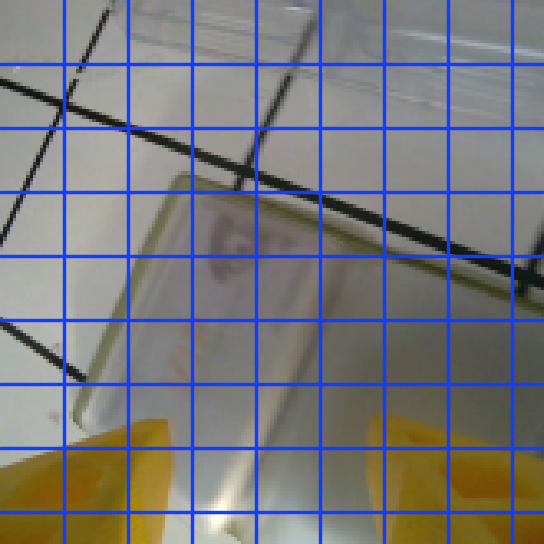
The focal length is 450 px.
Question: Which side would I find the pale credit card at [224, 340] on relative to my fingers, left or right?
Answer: In the photo, the pale credit card at [224, 340] is found to the left of the gripper.

